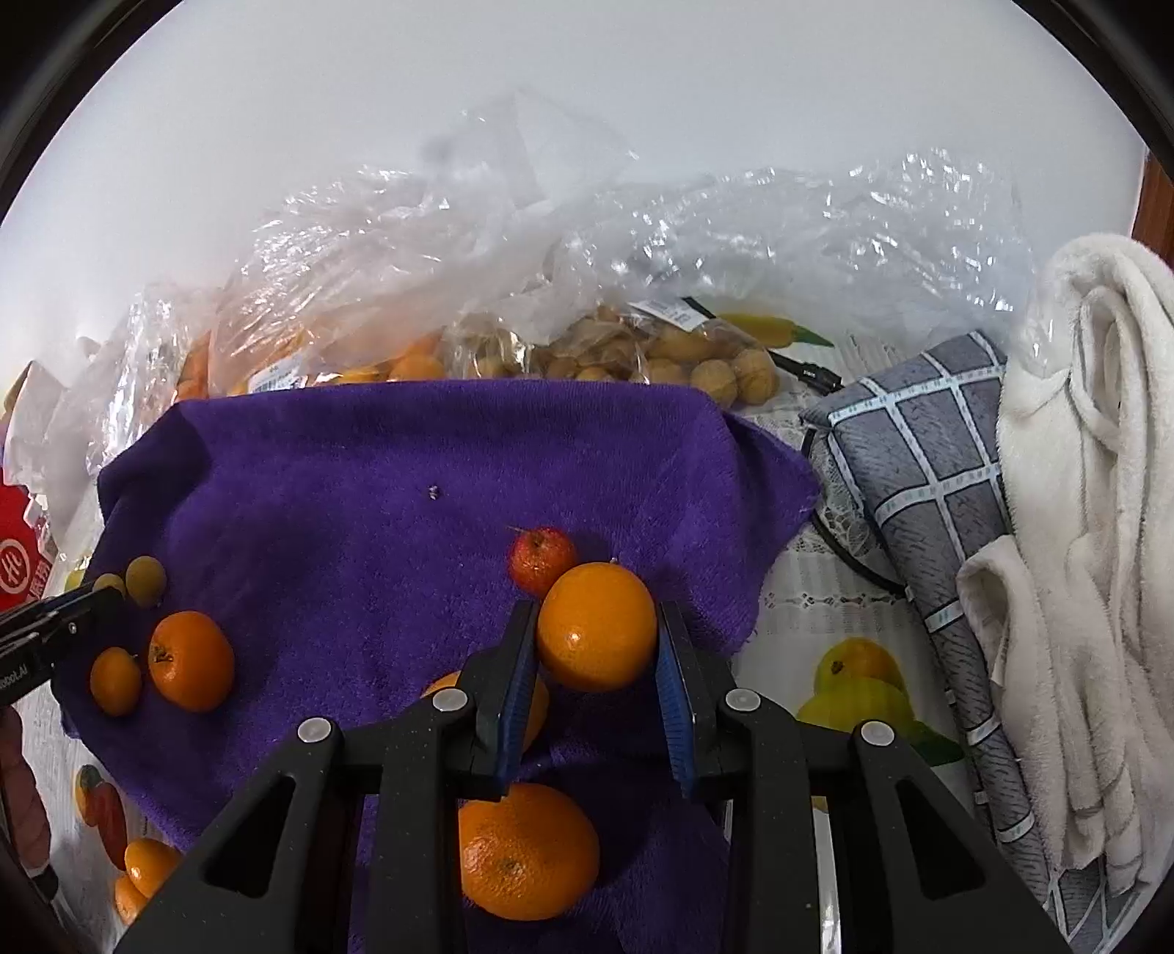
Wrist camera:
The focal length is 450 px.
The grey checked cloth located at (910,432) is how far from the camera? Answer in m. 0.143 m
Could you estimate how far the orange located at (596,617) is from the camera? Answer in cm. 10.3 cm
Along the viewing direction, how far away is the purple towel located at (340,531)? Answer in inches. 6.9 in
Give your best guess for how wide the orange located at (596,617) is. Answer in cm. 2.9 cm
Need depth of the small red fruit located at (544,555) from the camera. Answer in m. 0.144 m
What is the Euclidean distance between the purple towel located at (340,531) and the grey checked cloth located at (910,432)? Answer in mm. 239 mm
